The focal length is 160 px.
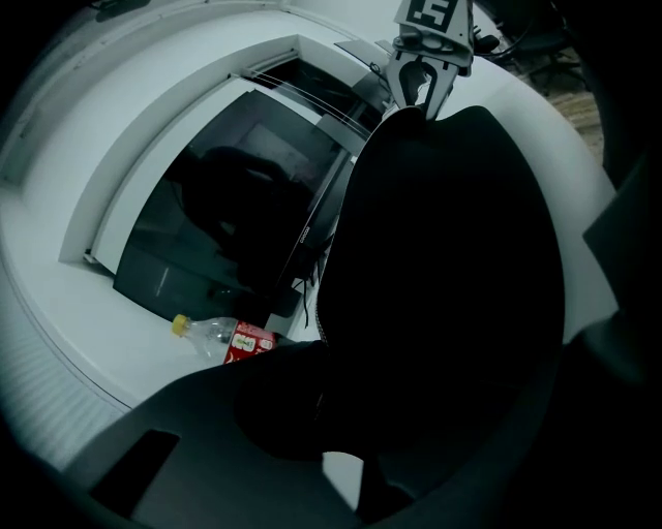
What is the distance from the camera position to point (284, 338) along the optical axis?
9.68 inches

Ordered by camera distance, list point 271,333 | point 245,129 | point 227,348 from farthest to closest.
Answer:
1. point 245,129
2. point 271,333
3. point 227,348

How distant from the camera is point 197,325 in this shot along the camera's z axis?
0.174 m

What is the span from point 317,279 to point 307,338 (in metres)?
0.175

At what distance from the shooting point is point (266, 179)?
323 millimetres

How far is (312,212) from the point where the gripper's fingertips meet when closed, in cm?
33.9

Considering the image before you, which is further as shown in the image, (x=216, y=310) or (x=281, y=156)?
(x=281, y=156)

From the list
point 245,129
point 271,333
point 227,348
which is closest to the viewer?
point 227,348

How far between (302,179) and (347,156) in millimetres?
181

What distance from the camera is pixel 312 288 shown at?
1.513 feet

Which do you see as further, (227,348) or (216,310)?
(216,310)

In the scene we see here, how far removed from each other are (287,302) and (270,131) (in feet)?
1.582

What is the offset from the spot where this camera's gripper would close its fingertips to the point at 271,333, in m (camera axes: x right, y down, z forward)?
(-0.101, 0.055, 0.119)

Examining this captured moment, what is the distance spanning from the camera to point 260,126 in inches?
11.72

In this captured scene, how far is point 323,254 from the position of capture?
19.56 inches

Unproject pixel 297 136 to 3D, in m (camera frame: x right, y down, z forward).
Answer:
(-0.087, -0.347, 0.346)

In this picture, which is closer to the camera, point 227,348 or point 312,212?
point 227,348

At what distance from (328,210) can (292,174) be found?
19.8 centimetres

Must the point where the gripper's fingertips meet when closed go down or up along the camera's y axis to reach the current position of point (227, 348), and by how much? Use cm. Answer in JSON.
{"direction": "down", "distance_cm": 5.7}

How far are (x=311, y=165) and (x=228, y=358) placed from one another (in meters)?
0.448

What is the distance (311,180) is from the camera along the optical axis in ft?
1.238

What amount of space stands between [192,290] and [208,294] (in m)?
0.035

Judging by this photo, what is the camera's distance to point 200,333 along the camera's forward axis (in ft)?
0.555

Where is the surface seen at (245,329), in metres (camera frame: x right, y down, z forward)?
(-0.121, 0.092, 0.200)

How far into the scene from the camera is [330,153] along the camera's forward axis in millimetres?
397

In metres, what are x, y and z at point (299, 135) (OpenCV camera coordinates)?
(-0.082, -0.353, 0.349)
